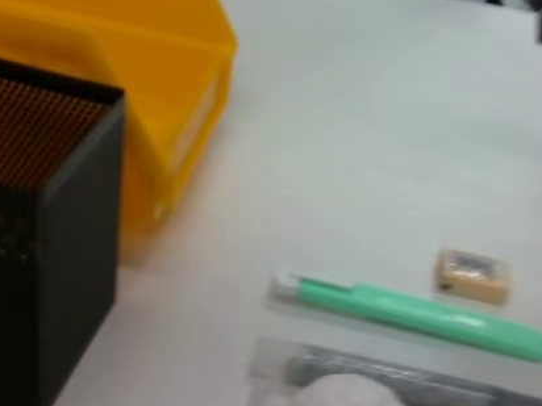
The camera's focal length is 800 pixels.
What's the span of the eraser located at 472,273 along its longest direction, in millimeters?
35 mm
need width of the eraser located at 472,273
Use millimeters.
23 mm
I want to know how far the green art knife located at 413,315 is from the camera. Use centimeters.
36.3 cm
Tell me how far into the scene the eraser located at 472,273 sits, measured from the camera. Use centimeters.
38.7 cm
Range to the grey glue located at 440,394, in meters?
0.322 m
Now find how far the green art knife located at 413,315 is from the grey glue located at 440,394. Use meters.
0.046 m
